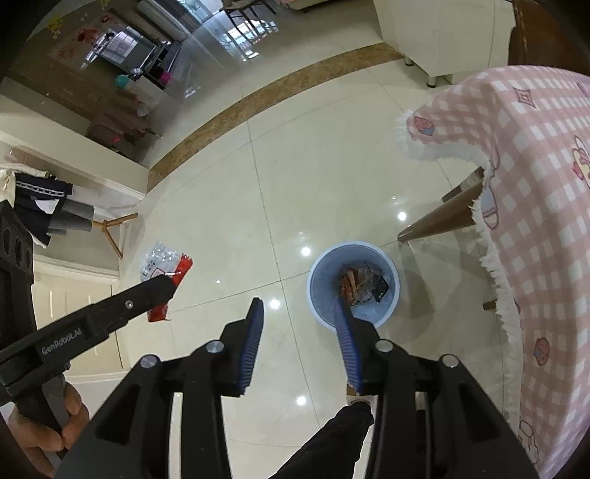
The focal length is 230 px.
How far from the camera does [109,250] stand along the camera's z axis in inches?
60.39

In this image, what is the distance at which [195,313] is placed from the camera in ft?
3.534

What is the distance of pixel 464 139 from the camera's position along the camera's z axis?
200 millimetres

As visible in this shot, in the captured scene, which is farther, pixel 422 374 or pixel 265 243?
pixel 265 243

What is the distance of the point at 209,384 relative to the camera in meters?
0.060

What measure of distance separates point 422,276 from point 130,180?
6.766ft

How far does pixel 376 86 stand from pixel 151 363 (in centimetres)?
132.9

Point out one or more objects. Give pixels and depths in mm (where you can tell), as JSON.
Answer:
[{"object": "wooden rack", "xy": [105, 225], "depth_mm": 1416}, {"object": "table", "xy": [534, 206]}, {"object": "small blue wastebasket", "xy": [353, 283], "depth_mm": 740}]

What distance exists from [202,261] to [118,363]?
1501 mm

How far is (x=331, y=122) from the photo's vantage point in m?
0.982

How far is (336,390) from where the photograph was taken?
75.0 centimetres

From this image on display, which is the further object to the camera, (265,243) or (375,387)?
(265,243)

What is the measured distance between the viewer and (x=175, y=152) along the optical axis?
1481 millimetres

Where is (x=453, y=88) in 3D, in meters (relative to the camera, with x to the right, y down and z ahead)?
(0.152, -0.155, 0.141)

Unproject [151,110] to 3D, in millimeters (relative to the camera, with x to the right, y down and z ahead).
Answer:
(-1848, -1719, 2032)

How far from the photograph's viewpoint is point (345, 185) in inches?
35.17

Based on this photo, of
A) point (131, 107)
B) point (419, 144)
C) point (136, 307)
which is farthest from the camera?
point (131, 107)

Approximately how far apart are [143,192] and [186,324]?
1209mm
